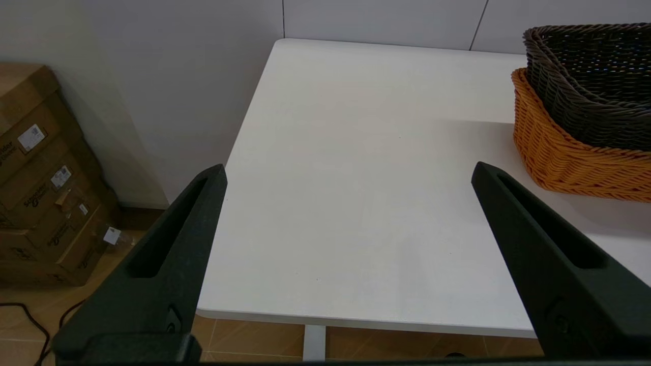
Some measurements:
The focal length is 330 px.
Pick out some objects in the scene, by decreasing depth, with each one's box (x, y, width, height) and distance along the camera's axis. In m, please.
- brown cardboard box: [0, 206, 112, 80], 0.951 m
- brown cardboard box: [0, 181, 116, 81], 0.842 m
- brown cardboard box: [0, 141, 101, 88], 0.776 m
- brown cardboard box: [0, 93, 81, 91], 0.754 m
- brown cardboard box: [0, 63, 59, 71], 0.714 m
- dark brown wicker basket: [524, 23, 127, 128], 0.445 m
- orange wicker basket: [512, 68, 139, 134], 0.352 m

